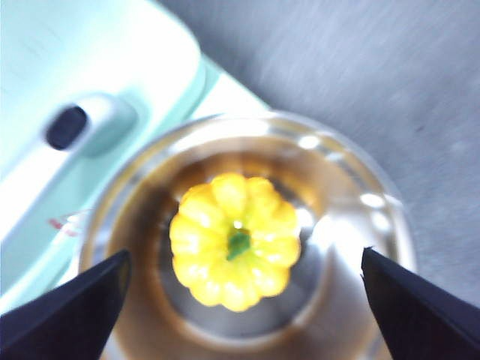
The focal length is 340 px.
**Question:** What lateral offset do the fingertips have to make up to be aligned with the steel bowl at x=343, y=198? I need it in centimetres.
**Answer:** 4.8 centimetres right

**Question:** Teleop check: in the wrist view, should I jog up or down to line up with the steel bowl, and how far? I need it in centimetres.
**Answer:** 0.2 centimetres up

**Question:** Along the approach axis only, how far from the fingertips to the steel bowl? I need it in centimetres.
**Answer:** Approx. 5.0 centimetres

